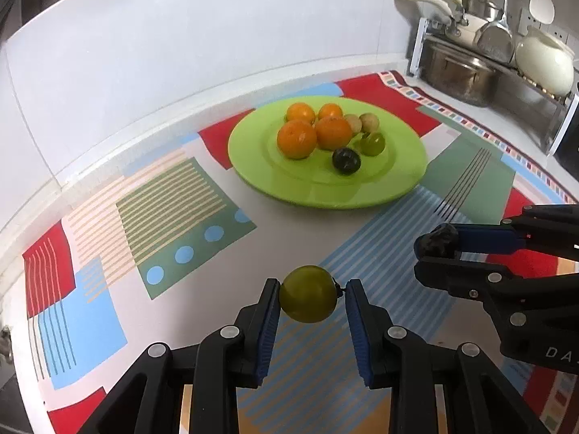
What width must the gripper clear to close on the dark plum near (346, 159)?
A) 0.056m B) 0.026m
B) 0.026m
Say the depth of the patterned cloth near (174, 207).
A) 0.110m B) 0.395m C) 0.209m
C) 0.209m
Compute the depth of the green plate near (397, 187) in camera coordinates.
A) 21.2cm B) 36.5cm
A) 21.2cm
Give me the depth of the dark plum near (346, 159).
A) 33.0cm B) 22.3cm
B) 22.3cm
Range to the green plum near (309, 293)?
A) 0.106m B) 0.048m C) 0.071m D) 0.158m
A) 0.106m
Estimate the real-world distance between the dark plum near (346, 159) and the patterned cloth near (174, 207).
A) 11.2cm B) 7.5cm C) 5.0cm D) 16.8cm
D) 16.8cm
